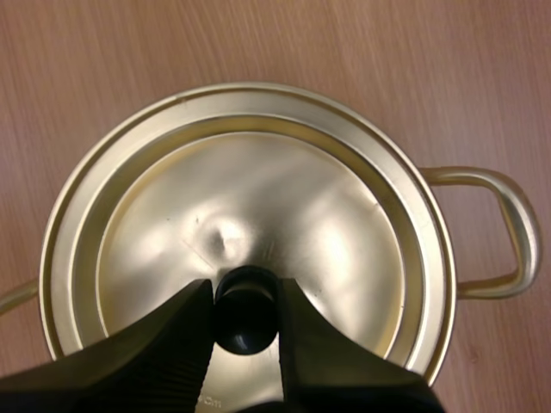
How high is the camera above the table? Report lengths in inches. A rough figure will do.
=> 8 in
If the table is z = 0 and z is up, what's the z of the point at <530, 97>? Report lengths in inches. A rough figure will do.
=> 0 in
